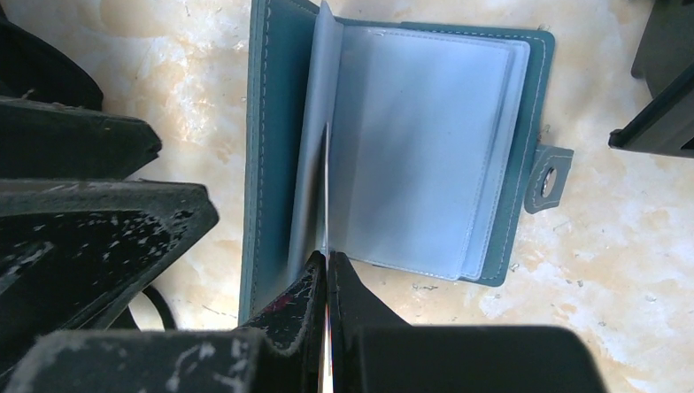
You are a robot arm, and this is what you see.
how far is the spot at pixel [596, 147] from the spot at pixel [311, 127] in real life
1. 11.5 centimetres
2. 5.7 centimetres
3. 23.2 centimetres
1.
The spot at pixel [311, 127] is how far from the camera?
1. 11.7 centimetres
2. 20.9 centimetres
1.
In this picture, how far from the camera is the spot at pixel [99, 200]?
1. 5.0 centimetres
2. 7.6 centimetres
2.
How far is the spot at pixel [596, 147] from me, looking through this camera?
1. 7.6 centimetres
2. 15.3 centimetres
2.
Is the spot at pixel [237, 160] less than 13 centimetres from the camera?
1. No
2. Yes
1.
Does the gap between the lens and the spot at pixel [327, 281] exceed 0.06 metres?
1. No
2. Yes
2.
